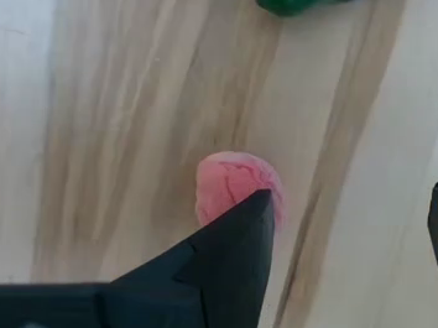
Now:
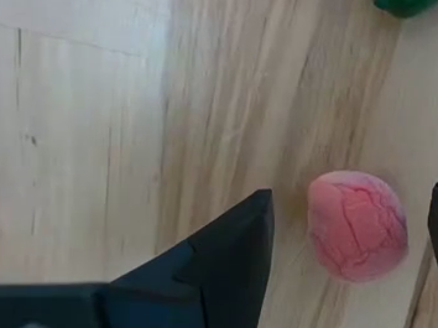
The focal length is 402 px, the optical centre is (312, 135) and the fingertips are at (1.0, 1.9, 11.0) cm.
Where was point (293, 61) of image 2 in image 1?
[184, 48]
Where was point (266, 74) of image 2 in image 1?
[157, 59]
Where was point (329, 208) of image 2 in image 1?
[214, 184]
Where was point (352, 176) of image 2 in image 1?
[237, 156]
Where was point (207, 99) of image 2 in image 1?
[96, 80]
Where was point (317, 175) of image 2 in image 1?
[205, 155]
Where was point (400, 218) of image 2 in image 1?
[278, 192]
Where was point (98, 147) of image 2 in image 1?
out of view
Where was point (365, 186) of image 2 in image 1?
[249, 164]
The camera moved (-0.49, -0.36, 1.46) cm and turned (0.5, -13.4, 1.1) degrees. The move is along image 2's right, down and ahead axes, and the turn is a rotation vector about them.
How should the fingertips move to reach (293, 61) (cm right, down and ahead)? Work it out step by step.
In image 1: (184, 48)
Lens distortion: small, but the parallax is too slight for a reliable depth
Depth ≈ 11.2 cm
Right of the camera = (x - centre x) · depth / focal length = (293 - 312) · 11.2 / 402 = -0.5 cm
Down from the camera = (y - centre y) · depth / focal length = (61 - 135) · 11.2 / 402 = -2.1 cm
Offset = (right, down, depth) - fingertips = (-0.5, -2.1, 11.2) - (1.0, 1.9, 11.0) = (-1.5, -4.0, 0.2) cm
Between the fingers? no
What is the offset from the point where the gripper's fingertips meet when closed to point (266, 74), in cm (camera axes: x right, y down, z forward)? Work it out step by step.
In image 1: (157, 59)
Lens distortion: small
Corrected for the turn = (157, 59) rotated by (-0.5, 13.4, -1.1) degrees = (257, 69)
Disparity in x = 257 - 266 = -9 px, too small to triangulate
Depth ≈ 11.2 cm
Right of the camera = (x - centre x) · depth / focal length = (266 - 312) · 11.2 / 402 = -1.3 cm
Down from the camera = (y - centre y) · depth / focal length = (74 - 135) · 11.2 / 402 = -1.7 cm
Offset = (right, down, depth) - fingertips = (-1.3, -1.7, 11.2) - (1.0, 1.9, 11.0) = (-2.3, -3.6, 0.2) cm
Between the fingers? no
